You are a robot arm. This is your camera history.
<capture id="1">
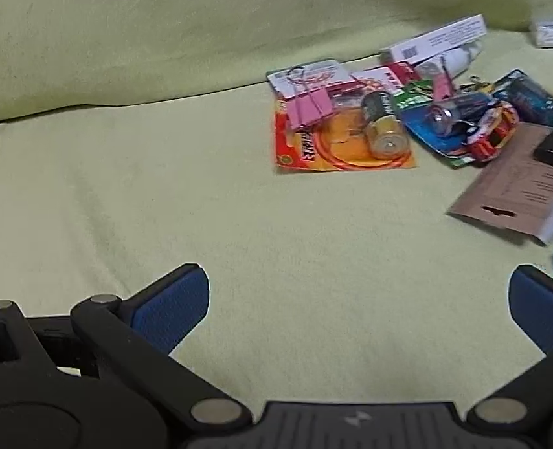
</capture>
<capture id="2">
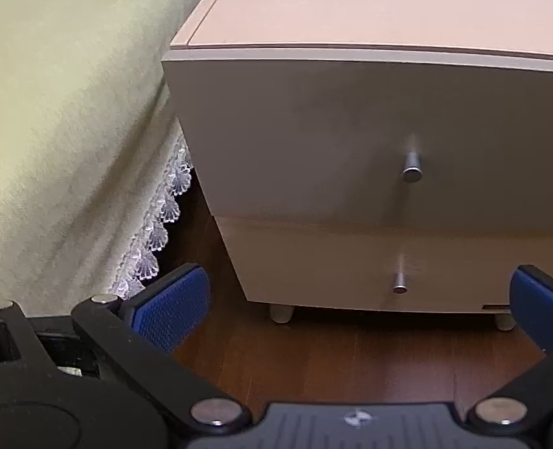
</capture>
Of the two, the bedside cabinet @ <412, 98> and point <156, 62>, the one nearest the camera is the bedside cabinet @ <412, 98>.
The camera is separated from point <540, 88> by 30.5 centimetres.
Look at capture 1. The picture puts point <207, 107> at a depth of 47.1 centimetres.
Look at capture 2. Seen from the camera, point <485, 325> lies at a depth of 65.1 centimetres.
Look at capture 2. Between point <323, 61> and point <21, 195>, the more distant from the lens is point <21, 195>.
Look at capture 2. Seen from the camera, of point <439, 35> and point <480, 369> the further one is point <480, 369>.
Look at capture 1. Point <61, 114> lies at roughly 51.3 centimetres from the camera.
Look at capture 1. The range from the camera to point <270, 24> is 47.3 centimetres.
